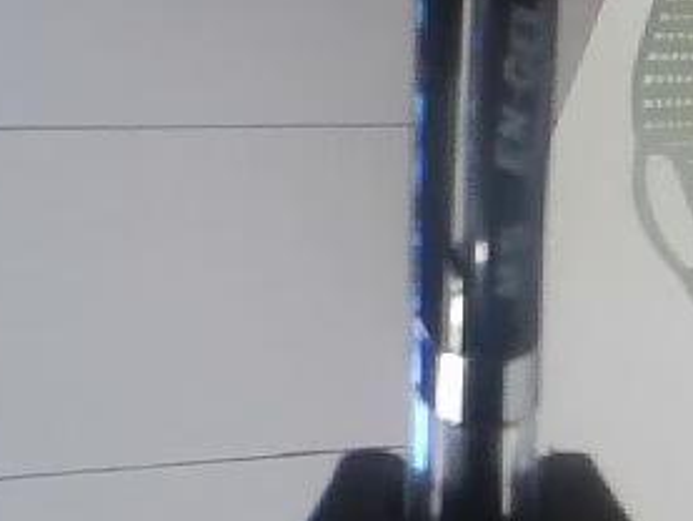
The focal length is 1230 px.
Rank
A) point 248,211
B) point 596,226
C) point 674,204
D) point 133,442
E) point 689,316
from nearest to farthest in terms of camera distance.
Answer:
1. point 674,204
2. point 689,316
3. point 596,226
4. point 133,442
5. point 248,211

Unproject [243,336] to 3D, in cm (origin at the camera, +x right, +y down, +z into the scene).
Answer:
(-9.7, 7.2, 118.1)

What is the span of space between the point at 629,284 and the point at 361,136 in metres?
0.56

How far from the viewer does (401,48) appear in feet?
4.68

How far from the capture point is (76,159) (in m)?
1.26

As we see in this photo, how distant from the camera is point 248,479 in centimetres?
110.5

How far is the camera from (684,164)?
57.6cm

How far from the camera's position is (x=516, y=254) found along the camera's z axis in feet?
0.30

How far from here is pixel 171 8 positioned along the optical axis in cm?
139.5

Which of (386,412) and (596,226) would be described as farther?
(386,412)

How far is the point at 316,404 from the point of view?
1.15m

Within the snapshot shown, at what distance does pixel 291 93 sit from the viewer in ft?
4.46

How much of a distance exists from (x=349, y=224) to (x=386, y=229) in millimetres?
39

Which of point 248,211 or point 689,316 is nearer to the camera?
point 689,316

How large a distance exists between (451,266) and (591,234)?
0.82 metres

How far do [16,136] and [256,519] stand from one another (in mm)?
464

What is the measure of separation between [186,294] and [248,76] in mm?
291

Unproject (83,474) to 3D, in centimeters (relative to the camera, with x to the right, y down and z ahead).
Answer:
(-22.3, 18.2, 108.4)

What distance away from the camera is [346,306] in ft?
4.00

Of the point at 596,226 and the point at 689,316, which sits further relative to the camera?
the point at 596,226

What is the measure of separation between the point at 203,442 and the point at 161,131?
0.35m

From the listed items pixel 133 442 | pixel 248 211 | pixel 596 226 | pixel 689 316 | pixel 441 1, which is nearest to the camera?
pixel 441 1

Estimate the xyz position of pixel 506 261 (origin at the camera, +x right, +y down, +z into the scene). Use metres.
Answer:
(0.012, 0.000, 0.091)
